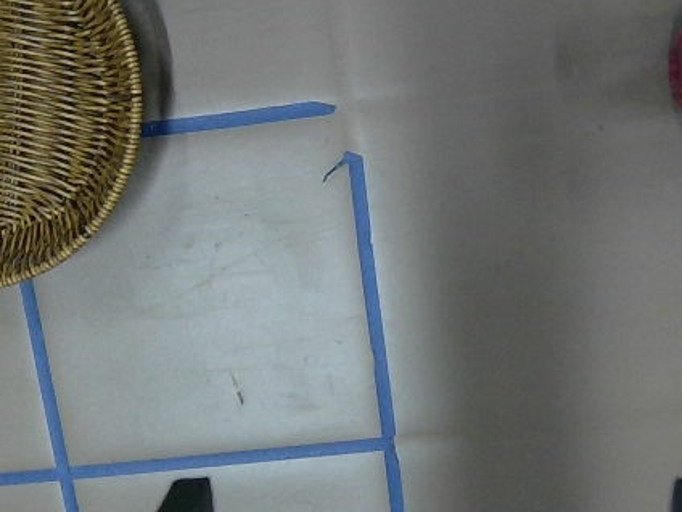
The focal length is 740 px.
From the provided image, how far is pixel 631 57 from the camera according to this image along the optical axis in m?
0.466

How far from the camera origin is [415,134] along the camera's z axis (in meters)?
0.483

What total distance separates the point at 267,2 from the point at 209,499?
0.390 m

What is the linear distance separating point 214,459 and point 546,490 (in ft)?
0.771

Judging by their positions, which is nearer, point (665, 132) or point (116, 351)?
point (665, 132)

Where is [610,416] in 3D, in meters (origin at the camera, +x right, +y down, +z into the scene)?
(0.185, 0.110, 0.506)

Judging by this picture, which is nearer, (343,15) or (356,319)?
(343,15)

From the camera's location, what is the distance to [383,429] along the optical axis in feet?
1.705

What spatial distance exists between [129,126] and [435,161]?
195mm

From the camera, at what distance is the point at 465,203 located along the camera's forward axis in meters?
0.489

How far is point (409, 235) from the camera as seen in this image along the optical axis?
19.48 inches

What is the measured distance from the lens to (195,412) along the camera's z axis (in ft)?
1.731

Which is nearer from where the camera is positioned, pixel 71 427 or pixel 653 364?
pixel 653 364

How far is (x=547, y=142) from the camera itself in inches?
18.82

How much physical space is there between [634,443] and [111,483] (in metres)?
0.371

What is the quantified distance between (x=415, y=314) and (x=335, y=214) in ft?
0.285

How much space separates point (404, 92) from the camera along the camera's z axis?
47.9cm

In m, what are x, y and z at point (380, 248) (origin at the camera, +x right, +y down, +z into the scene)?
(0.027, -0.005, 0.498)

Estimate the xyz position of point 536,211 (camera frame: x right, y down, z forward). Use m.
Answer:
(0.129, -0.029, 0.486)

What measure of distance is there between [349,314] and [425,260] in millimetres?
64

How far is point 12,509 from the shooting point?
55.1cm
